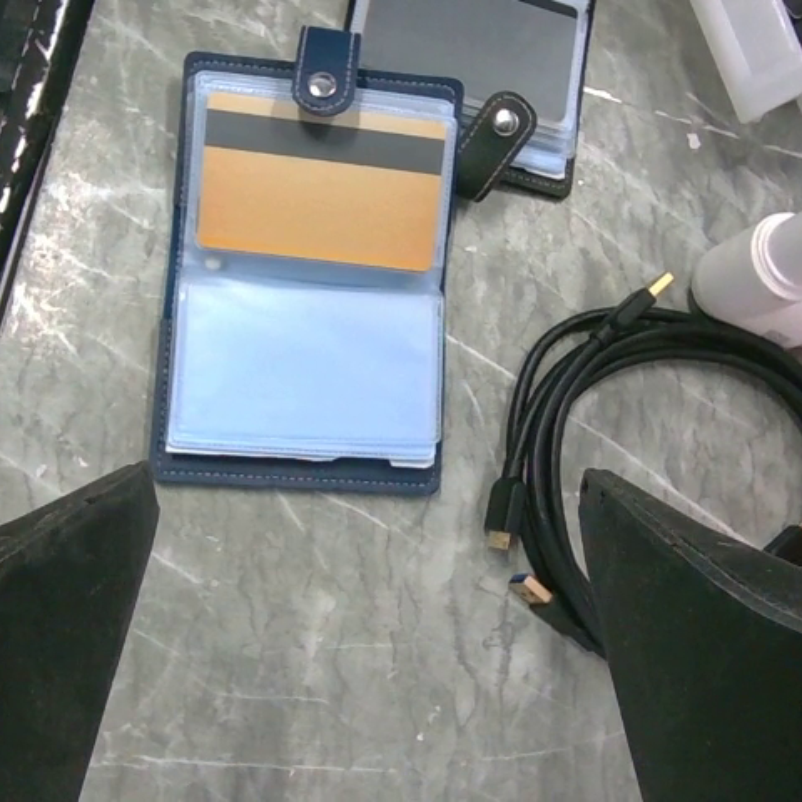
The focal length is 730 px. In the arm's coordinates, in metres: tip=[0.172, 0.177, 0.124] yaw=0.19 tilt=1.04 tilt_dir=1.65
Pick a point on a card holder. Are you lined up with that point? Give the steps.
Card holder: at (301, 343)
Where the gripper would land if lowered vertically: (312, 498)
Error right in the image ≈ -0.007 m
Error up in the image ≈ 0.054 m
Image right, in the arm's axes = (cos(yaw), sin(yaw)) = (cos(0.19), sin(0.19)) = (0.982, 0.189)
Image up, in the arm's axes = (-sin(yaw), cos(yaw)) = (-0.189, 0.982)
Move = error right · image right + error up · image up = -0.007 · (0.982, 0.189) + 0.054 · (-0.189, 0.982) = (-0.017, 0.052) m
Target = tip + move = (0.172, 0.177) + (-0.017, 0.052) = (0.155, 0.229) m
Length of the move = √((-0.017)² + 0.052²) = 0.055 m
Lined up (within 0.02 m)? 0.055 ≥ 0.02, so no
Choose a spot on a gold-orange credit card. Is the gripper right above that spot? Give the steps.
Gold-orange credit card: at (321, 187)
Where the gripper would land if lowered vertically: (312, 498)
Error right in the image ≈ -0.001 m
Error up in the image ≈ 0.110 m
Image right, in the arm's axes = (cos(yaw), sin(yaw)) = (cos(0.19), sin(0.19)) = (0.982, 0.189)
Image up, in the arm's axes = (-sin(yaw), cos(yaw)) = (-0.189, 0.982)
Move = error right · image right + error up · image up = -0.001 · (0.982, 0.189) + 0.110 · (-0.189, 0.982) = (-0.022, 0.108) m
Target = tip + move = (0.172, 0.177) + (-0.022, 0.108) = (0.150, 0.285) m
Length of the move = √((-0.022)² + 0.108²) = 0.110 m
Lined up (within 0.02 m)? 0.110 ≥ 0.02, so no
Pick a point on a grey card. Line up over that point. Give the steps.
Grey card: at (493, 42)
Where the gripper would land if lowered vertically: (312, 498)
Error right in the image ≈ 0.067 m
Error up in the image ≈ 0.182 m
Image right, in the arm's axes = (cos(yaw), sin(yaw)) = (cos(0.19), sin(0.19)) = (0.982, 0.189)
Image up, in the arm's axes = (-sin(yaw), cos(yaw)) = (-0.189, 0.982)
Move = error right · image right + error up · image up = 0.067 · (0.982, 0.189) + 0.182 · (-0.189, 0.982) = (0.031, 0.191) m
Target = tip + move = (0.172, 0.177) + (0.031, 0.191) = (0.203, 0.368) m
Length of the move = √(0.031² + 0.191²) = 0.193 m
Lined up already (within 0.02 m)? 0.193 ≥ 0.02, so no
